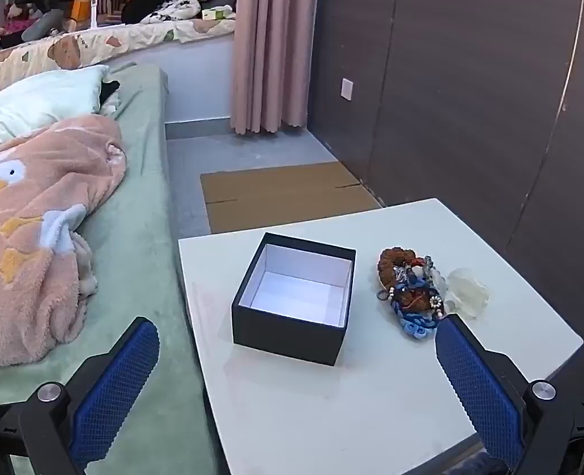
Please tell me the depth of point (271, 327) as seen from the camera.
roughly 12.2 inches
What distance is point (533, 325) from the camera at?
roughly 14.3 inches
Guess how far point (180, 83) is from the lens.
roughly 65.0 inches
Compute the norm of the vector from point (125, 461) to point (271, 327).
roughly 7.3 inches
Depth check: is point (65, 436) in front of point (367, 18) from the camera's point of view?
yes
Camera-wise, point (125, 461) or point (115, 277), which is closer?
point (125, 461)
